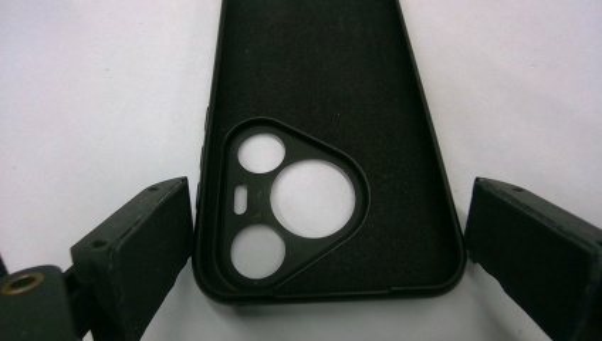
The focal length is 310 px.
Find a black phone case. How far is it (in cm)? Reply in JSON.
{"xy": [317, 81], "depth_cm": 12.7}
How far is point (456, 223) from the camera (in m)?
0.099
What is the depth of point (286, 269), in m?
0.097
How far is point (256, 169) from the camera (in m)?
0.112
